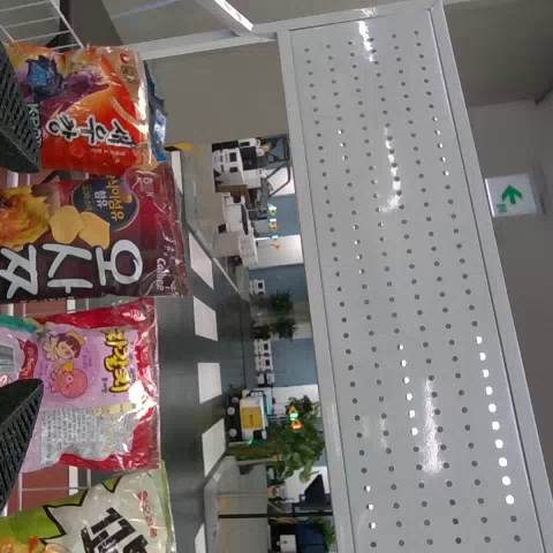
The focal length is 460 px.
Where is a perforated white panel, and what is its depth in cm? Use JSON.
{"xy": [419, 277], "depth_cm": 46.8}
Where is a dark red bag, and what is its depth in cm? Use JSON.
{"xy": [74, 235], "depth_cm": 45.0}
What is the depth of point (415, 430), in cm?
43.6
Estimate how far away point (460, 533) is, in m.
0.410
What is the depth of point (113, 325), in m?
0.464
